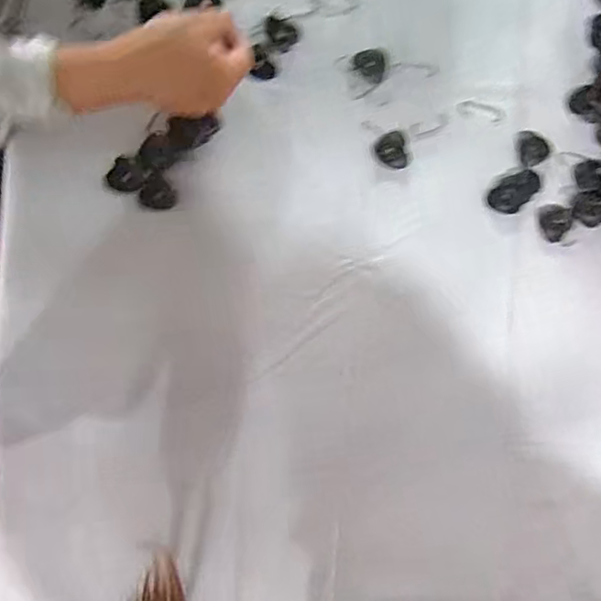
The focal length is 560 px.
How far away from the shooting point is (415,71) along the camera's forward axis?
0.565 m

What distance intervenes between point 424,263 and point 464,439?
17.4 cm

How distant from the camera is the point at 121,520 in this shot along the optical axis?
0.505 metres

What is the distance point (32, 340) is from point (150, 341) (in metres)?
0.108

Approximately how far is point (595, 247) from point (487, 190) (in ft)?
0.393

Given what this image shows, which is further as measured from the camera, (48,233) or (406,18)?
(406,18)

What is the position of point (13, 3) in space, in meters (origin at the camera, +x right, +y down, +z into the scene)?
(-0.262, -0.270, 0.524)

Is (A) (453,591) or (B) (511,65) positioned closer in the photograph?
(A) (453,591)

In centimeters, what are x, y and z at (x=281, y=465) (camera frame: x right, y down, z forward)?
(-1.8, 15.4, 51.5)

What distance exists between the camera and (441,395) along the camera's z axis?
538mm

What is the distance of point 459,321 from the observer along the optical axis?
21.40 inches

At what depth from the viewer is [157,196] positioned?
0.532 meters

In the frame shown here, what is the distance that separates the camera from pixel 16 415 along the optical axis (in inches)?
20.22

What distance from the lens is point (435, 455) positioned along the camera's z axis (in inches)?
20.90

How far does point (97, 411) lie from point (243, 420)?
0.445 ft

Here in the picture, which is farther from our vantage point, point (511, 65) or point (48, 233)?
point (511, 65)

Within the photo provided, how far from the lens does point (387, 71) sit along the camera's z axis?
0.564 meters

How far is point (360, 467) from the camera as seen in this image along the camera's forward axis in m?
0.523

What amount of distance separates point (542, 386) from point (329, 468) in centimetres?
22.3

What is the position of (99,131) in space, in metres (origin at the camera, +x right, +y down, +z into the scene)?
(-0.185, -0.155, 0.524)

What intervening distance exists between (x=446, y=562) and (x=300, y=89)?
471 mm
